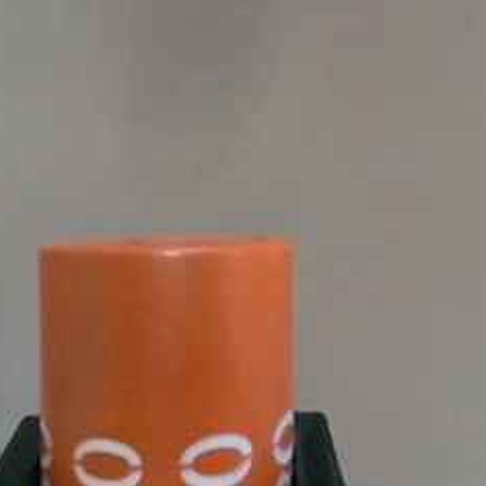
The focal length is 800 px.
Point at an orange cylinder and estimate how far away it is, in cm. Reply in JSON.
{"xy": [165, 332], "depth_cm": 11.9}
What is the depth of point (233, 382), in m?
0.122
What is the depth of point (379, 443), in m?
0.334
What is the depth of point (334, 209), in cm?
31.2
